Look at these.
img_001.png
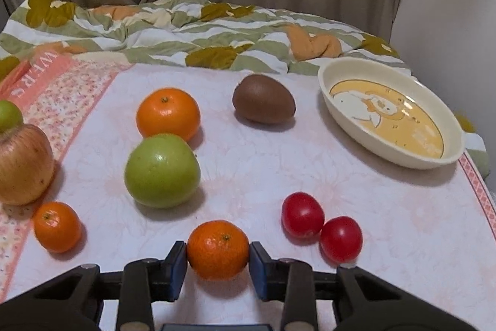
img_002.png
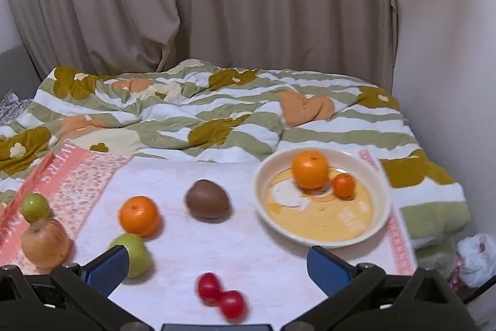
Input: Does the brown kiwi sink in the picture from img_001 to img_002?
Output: yes
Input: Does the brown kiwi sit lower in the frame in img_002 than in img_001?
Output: yes
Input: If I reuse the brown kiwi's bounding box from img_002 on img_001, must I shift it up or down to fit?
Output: up
